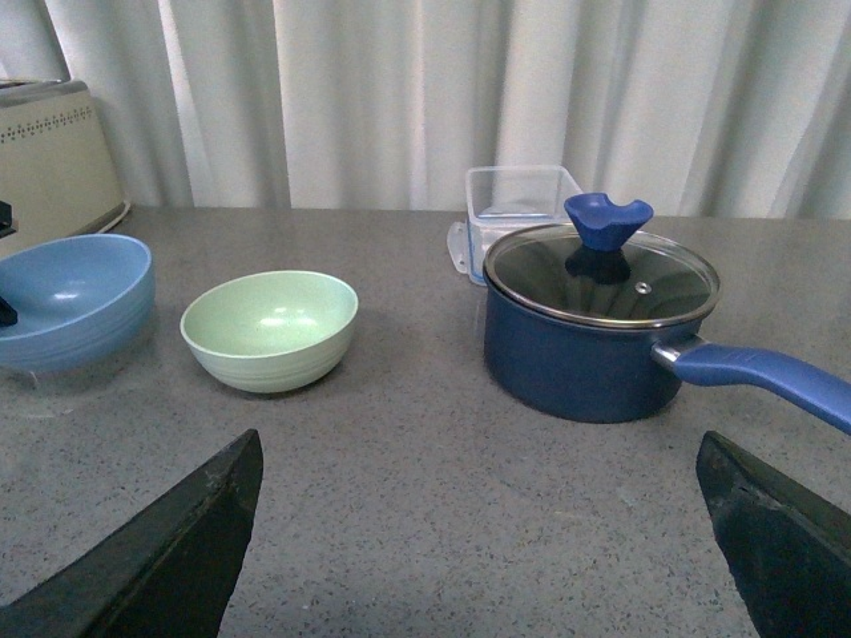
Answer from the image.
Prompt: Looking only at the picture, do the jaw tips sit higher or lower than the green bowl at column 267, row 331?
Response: In the picture, the jaw tips appear lower than the green bowl at column 267, row 331.

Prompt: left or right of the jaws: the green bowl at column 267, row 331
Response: Measured against the claw, the green bowl at column 267, row 331 lies left.

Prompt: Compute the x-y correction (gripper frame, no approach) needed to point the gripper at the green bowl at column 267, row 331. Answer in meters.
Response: The alignment correction needed for the green bowl at column 267, row 331 in the gripper frame is 0.148 meters left and 0.168 meters down.

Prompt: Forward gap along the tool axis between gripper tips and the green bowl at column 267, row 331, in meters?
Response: The fingertips would draw even with the green bowl at column 267, row 331 after a forward move of 0.324 meters.

